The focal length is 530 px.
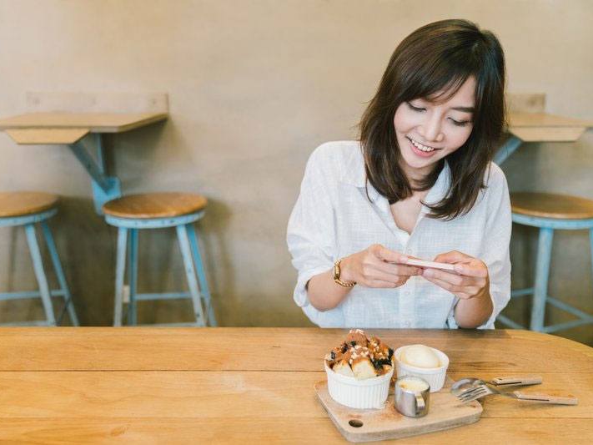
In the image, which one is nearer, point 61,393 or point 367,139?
point 61,393

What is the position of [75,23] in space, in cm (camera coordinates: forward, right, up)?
(263, -111, 100)

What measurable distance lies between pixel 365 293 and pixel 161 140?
1709mm

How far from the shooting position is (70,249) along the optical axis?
2.90 m

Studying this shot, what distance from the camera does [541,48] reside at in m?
2.73

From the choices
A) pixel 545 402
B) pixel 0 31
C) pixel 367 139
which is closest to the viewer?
pixel 545 402

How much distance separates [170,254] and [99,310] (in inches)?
21.0

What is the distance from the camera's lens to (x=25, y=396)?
94cm

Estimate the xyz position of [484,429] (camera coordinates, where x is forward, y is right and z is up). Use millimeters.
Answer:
(872, 310, -340)

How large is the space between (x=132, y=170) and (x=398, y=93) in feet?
6.21

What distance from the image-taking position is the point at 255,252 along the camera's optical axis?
2.96 meters

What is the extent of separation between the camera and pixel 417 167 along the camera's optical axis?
1.40 m

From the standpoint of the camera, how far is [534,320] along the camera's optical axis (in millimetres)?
2484

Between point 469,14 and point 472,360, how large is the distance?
2128 mm

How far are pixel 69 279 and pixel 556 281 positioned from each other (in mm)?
2744

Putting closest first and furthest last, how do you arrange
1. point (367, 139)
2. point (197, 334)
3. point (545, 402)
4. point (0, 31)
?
point (545, 402) < point (197, 334) < point (367, 139) < point (0, 31)

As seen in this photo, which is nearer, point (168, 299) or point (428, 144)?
point (428, 144)

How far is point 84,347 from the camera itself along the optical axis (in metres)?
1.12

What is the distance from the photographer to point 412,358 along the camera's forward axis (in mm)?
992

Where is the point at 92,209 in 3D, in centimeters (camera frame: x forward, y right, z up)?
(286, -112, 7)

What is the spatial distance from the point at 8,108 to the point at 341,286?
7.40 ft

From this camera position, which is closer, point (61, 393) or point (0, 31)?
point (61, 393)

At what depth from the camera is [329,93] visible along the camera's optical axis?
2.75 meters
